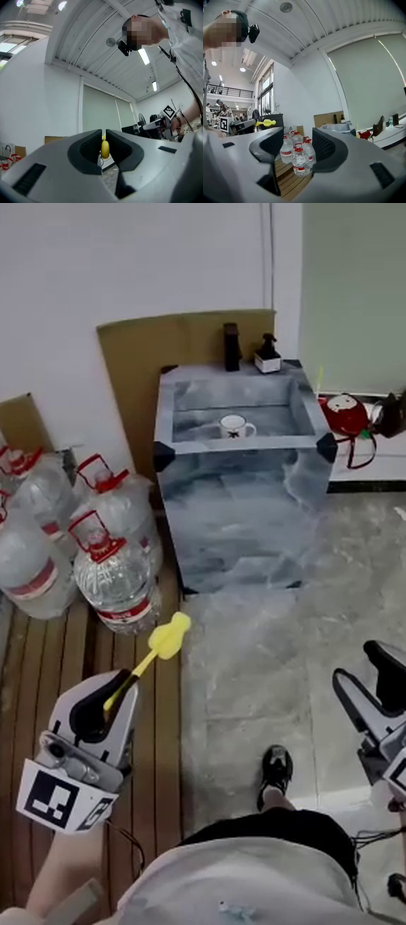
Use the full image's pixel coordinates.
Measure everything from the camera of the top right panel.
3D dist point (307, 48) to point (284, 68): 1.12 m
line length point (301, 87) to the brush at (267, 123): 1.43 m
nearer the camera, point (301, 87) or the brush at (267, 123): the brush at (267, 123)
